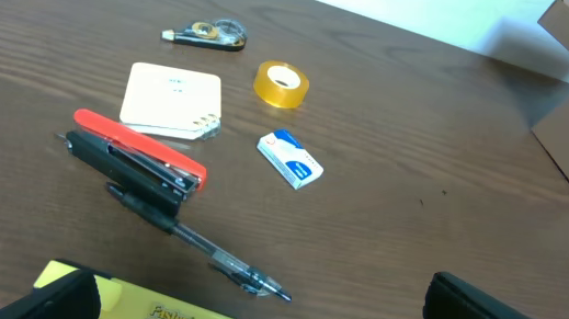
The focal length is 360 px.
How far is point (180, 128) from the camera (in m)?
0.285
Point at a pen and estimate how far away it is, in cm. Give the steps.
Pixel: (246, 274)
Edge pixels: (109, 192), (286, 301)
Size in pixels = sqrt((286 - 109)^2 + (301 - 192)^2) = 208 px
True size ≈ 14.0 cm
Depth = focal length * true size / size in pixels = 360 * 14.0 / 208 = 24.2 cm
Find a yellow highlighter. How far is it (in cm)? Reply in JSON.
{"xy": [155, 318], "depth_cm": 19.0}
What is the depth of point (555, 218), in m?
0.386
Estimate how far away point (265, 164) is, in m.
0.305
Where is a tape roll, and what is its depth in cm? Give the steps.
Pixel: (282, 83)
Edge pixels: (257, 75), (304, 94)
Size in pixels = sqrt((304 - 257)^2 + (94 - 75)^2) = 51 px
True size ≈ 5.1 cm
Depth = focal length * true size / size in pixels = 360 * 5.1 / 51 = 36.0 cm
